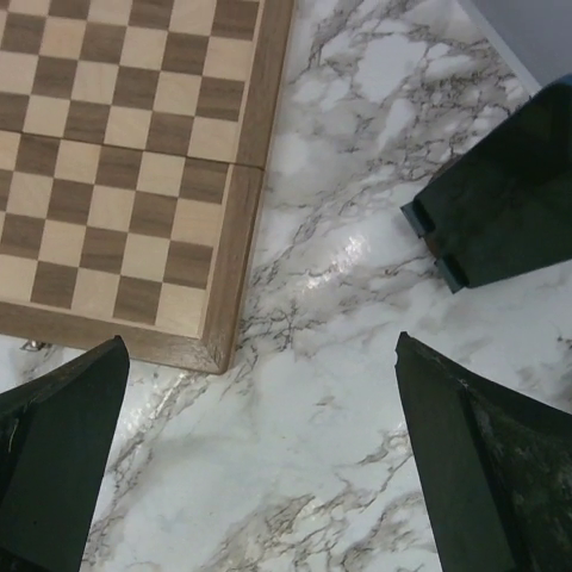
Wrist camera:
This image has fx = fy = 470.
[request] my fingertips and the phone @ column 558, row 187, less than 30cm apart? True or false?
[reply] True
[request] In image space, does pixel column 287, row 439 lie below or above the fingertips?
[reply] Below
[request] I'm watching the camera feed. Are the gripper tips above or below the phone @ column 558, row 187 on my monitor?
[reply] Below
